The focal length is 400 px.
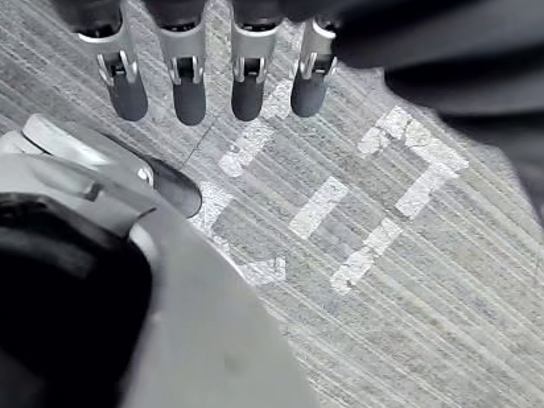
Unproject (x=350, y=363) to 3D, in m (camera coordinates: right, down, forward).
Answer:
(0.133, 0.271, 0.728)

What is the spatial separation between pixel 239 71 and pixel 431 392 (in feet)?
2.629

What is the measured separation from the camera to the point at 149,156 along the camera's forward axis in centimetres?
57.1

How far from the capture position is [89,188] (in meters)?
0.132

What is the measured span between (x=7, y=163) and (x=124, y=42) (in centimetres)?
7.9

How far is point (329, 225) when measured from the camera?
661mm

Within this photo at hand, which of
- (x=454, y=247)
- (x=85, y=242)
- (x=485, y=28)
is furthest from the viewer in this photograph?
(x=454, y=247)

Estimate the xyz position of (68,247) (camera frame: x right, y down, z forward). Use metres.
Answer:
(-0.052, 0.011, 0.098)

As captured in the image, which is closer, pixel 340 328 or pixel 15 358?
pixel 15 358

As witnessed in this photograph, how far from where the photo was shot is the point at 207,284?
0.113 meters

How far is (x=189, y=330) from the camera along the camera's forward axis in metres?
0.094

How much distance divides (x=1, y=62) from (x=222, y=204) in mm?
363

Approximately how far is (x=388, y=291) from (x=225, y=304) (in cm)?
64.5

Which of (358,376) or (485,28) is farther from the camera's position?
(358,376)

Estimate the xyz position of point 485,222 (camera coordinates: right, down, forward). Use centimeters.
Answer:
(36.2, 2.7, 72.1)

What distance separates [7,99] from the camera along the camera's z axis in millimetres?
502

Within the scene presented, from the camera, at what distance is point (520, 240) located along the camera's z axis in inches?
29.35

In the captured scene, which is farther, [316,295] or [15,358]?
[316,295]

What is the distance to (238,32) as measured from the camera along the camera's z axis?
0.374 ft

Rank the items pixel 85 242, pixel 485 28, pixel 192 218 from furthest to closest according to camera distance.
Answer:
pixel 192 218 → pixel 85 242 → pixel 485 28

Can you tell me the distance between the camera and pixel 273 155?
0.613m

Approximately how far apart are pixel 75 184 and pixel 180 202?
459mm

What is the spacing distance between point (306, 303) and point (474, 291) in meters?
0.303
